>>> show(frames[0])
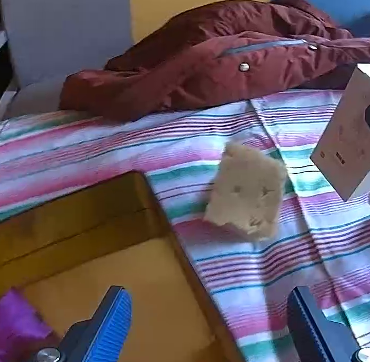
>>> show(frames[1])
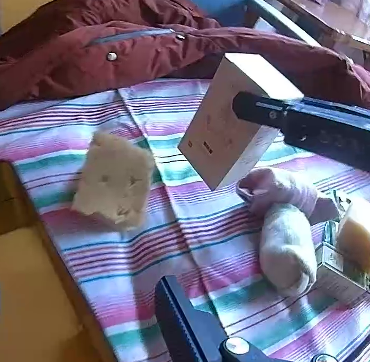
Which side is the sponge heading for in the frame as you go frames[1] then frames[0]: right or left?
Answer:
right
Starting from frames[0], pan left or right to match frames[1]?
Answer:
right
